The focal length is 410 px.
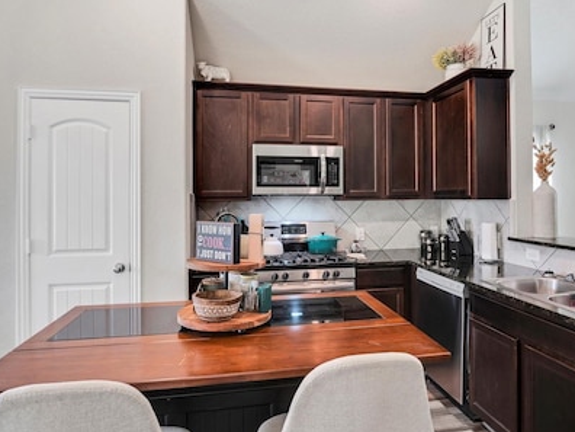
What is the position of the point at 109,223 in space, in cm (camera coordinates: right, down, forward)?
(-120, 4, 285)

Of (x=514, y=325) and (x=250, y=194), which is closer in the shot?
(x=514, y=325)

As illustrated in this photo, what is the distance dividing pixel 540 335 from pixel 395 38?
2.53 meters

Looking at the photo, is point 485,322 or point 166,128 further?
point 166,128

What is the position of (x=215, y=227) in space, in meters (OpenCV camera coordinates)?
(-0.27, 0.04, 1.57)

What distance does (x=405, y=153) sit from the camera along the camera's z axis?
3.58m

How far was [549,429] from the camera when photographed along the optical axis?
187cm

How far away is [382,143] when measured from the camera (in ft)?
11.7

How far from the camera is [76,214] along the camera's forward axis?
283 cm

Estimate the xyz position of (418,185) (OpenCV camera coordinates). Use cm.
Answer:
(119, -28, 358)

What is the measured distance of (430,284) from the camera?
116 inches

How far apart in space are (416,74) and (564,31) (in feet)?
4.14

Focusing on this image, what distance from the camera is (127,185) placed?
2.85m

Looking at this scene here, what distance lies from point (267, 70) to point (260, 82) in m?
0.13

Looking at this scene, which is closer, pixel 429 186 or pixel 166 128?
pixel 166 128

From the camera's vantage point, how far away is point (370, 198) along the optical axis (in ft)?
11.7

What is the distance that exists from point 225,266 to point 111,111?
185 cm

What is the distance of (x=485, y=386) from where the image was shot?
7.74 feet

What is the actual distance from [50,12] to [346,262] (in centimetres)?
270

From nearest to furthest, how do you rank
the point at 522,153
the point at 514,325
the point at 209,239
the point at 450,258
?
the point at 209,239 → the point at 514,325 → the point at 522,153 → the point at 450,258

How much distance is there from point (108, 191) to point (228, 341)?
70.2 inches

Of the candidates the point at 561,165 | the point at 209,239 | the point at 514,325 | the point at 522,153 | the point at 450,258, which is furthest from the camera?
the point at 561,165

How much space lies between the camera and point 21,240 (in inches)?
110
